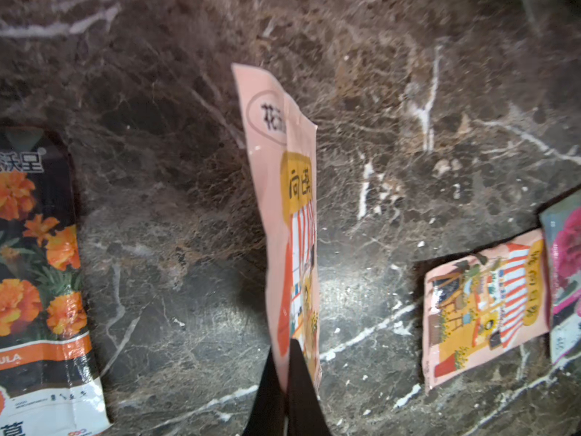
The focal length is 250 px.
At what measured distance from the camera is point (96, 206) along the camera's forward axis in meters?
0.134

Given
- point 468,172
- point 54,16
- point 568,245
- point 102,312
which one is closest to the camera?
point 54,16

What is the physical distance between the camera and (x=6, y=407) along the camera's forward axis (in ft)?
0.430

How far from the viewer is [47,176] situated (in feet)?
0.394

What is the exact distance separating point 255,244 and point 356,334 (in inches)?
4.33

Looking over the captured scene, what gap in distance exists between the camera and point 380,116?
0.173m

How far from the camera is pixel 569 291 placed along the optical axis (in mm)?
268

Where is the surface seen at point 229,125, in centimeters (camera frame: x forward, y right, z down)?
(14.6, -3.7, -5.2)

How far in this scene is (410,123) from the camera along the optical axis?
0.181m

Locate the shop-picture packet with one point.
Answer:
(289, 227)

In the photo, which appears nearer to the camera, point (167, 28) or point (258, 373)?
point (167, 28)

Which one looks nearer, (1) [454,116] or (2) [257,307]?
(2) [257,307]

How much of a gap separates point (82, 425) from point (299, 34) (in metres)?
0.252

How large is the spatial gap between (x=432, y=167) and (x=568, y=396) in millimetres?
351

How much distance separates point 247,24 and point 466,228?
0.221m

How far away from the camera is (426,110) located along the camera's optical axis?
0.183 meters

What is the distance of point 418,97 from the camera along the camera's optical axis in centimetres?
17.9

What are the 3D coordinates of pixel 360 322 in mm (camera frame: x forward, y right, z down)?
(199, 55, 78)
